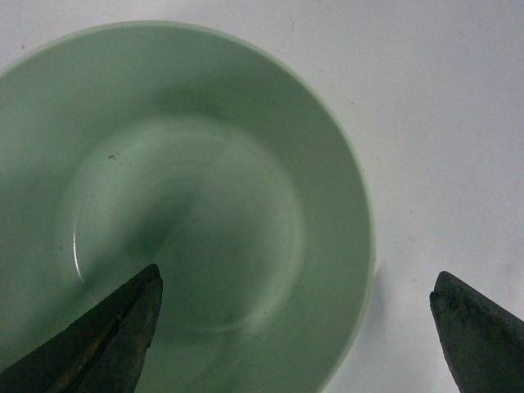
how much further does the gripper need to advance to be level with the bowl near (181,197)
Answer:
Roughly 37 millimeters
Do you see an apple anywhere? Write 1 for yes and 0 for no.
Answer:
0
